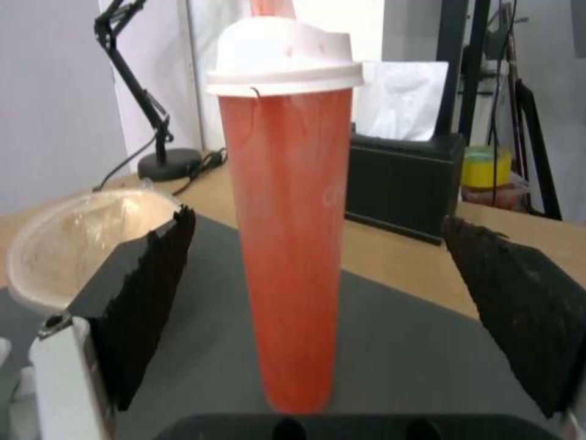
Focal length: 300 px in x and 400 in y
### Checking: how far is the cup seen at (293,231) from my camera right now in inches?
About 6.2 inches.

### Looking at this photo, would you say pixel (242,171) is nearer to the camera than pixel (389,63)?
Yes.

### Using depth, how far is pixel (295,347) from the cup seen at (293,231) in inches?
About 2.5 inches.

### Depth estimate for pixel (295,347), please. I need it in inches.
About 7.4 inches.

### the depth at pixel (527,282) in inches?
About 3.4 inches.

